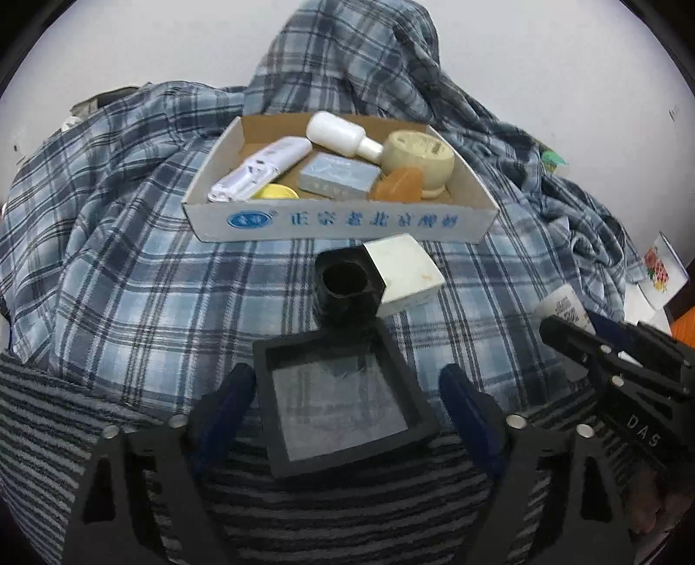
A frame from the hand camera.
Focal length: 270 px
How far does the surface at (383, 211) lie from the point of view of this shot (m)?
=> 0.175 metres.
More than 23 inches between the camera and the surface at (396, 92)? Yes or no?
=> No.
